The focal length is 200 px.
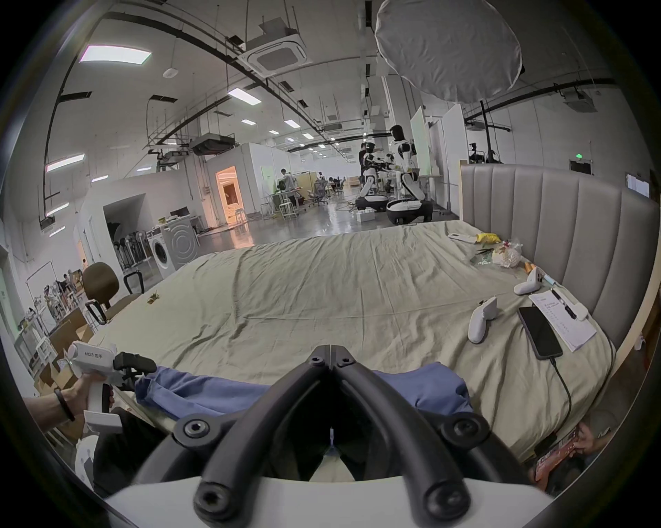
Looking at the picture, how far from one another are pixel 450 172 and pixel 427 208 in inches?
35.41

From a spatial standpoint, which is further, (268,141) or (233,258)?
(268,141)

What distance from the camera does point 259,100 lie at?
3.623 m

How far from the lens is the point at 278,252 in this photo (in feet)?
3.358

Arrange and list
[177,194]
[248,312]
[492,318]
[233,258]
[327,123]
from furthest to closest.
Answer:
1. [327,123]
2. [177,194]
3. [233,258]
4. [248,312]
5. [492,318]

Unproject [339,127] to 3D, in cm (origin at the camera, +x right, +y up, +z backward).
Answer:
(36.3, 550.5, -662.0)

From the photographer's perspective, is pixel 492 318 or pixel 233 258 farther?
pixel 233 258

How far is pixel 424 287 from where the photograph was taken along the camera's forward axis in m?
0.517

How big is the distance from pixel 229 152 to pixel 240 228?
11.068ft

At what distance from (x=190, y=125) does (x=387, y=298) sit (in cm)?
883.0

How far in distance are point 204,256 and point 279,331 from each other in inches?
48.62

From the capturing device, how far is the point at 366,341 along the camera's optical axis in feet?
1.258

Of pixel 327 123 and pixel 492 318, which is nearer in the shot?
pixel 492 318

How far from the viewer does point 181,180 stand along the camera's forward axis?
5865mm

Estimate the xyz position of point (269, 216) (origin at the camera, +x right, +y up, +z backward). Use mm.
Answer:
(-2058, 1622, -6294)

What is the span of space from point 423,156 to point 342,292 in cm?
390.2

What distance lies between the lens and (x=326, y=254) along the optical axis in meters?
0.882

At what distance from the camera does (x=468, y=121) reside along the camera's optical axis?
6.150 metres

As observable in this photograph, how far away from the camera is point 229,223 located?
6.777 meters

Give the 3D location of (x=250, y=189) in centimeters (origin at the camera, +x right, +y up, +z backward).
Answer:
(-304.4, 281.6, -667.0)

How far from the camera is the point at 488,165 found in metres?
0.636

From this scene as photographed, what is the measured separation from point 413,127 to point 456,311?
15.368 feet

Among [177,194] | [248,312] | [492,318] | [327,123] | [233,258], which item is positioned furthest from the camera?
[327,123]
